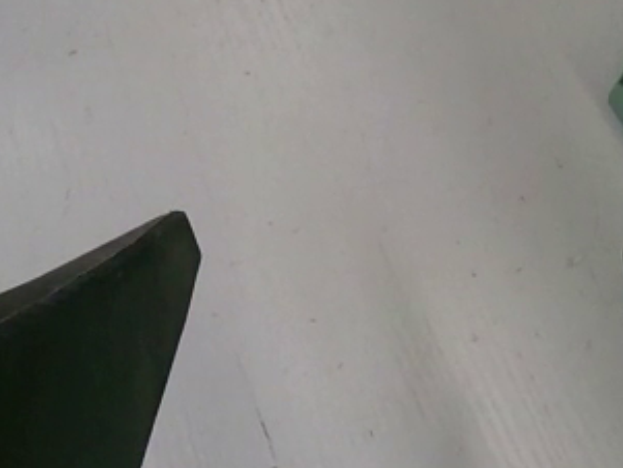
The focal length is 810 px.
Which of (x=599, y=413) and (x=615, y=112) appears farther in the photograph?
(x=615, y=112)

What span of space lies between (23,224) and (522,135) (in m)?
0.20

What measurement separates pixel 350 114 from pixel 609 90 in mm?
109

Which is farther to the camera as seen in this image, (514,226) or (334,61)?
(334,61)

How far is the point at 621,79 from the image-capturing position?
0.30 metres

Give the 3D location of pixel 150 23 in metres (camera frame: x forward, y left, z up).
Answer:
(0.346, 0.067, 0.088)

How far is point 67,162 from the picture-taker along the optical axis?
1.089ft

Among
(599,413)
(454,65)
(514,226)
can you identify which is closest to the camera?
(599,413)

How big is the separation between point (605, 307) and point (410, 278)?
2.93 inches

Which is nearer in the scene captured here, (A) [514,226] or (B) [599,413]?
(B) [599,413]

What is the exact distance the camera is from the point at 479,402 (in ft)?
0.96

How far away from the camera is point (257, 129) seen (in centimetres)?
32.9

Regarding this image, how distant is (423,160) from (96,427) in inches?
8.65

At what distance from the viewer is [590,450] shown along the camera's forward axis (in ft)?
0.93

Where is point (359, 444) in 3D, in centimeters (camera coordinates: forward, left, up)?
(29.3, -1.8, -7.3)

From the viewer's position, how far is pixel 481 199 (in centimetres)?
31.3

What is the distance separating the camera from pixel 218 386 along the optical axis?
0.30 meters

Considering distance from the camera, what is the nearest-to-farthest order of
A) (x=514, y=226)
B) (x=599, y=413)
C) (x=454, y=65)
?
(x=599, y=413) < (x=514, y=226) < (x=454, y=65)

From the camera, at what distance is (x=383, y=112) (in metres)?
0.33

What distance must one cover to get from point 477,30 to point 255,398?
6.78 inches

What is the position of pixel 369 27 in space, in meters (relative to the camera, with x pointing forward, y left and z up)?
(0.338, -0.024, 0.087)

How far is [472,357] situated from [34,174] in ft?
0.60

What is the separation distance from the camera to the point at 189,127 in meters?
0.33
